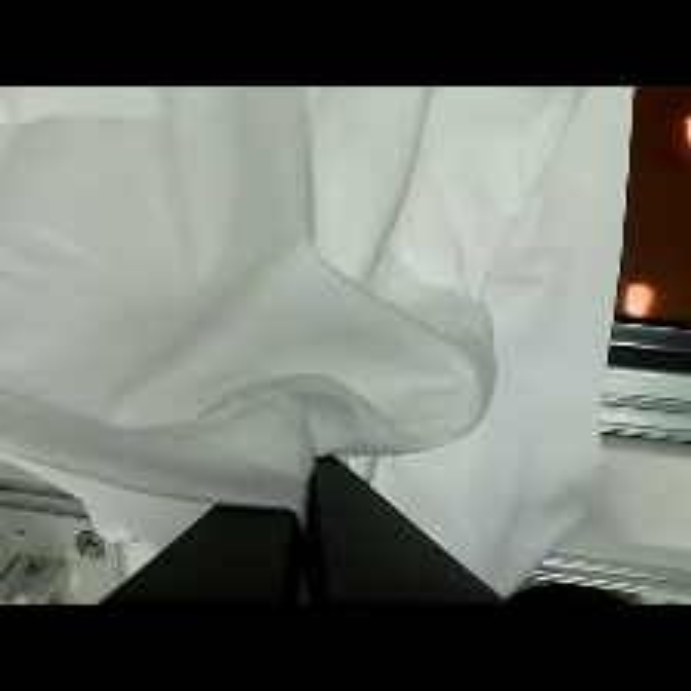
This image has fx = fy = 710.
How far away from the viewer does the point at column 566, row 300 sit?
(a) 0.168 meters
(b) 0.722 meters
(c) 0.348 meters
(c) 0.348 meters
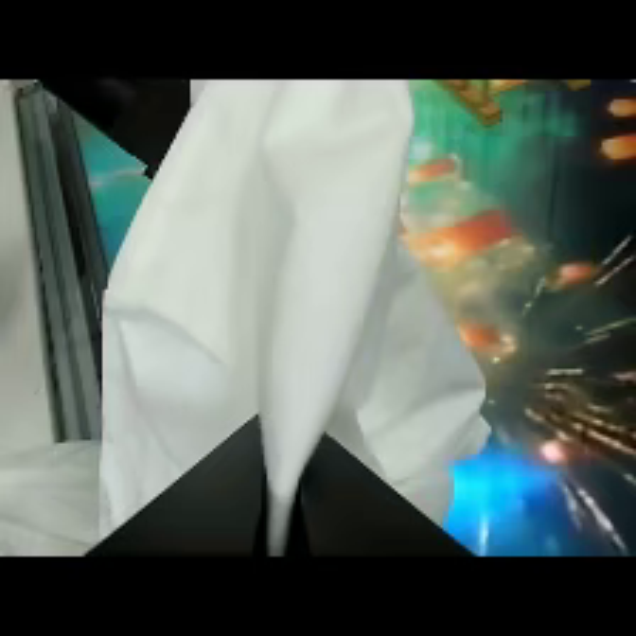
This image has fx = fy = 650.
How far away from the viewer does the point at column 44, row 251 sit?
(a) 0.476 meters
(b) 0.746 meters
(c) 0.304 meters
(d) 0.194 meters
(b) 0.746 meters
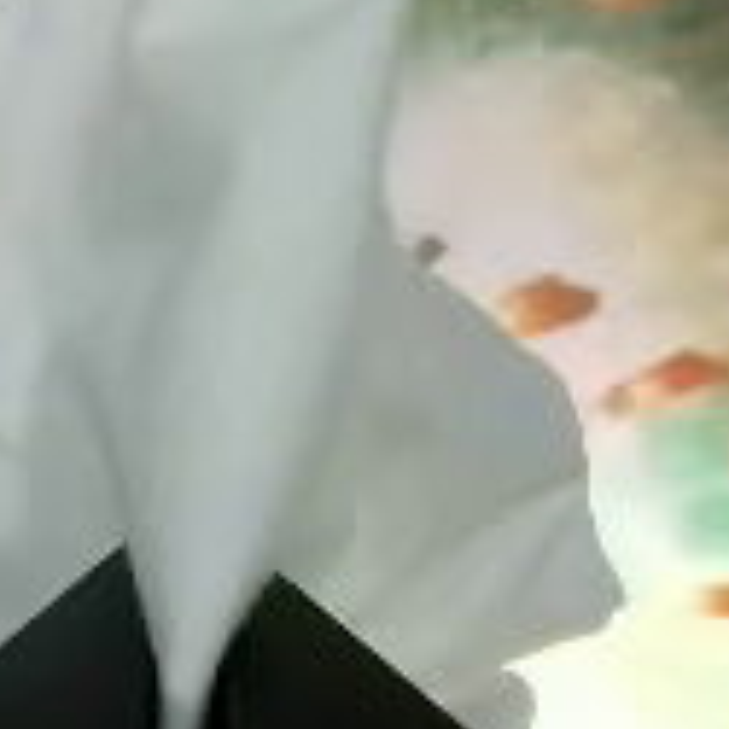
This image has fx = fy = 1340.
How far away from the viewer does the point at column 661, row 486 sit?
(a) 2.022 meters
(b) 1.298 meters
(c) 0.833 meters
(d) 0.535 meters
(d) 0.535 meters
